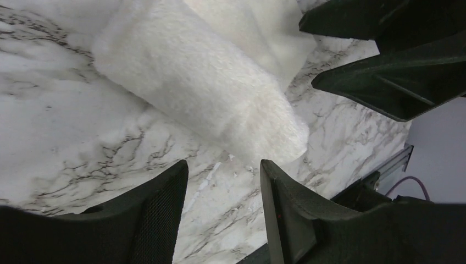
1. Where does the white towel at x=162, y=54 sit laterally compared with the fingertips?
left 2.8 centimetres
2. Give me the range from the camera to the white towel at x=162, y=54.
11.7 centimetres
